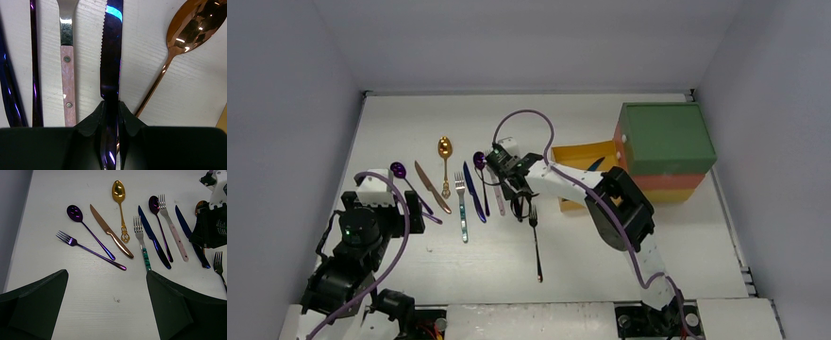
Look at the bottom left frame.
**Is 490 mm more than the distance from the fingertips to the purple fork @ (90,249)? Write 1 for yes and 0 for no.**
1

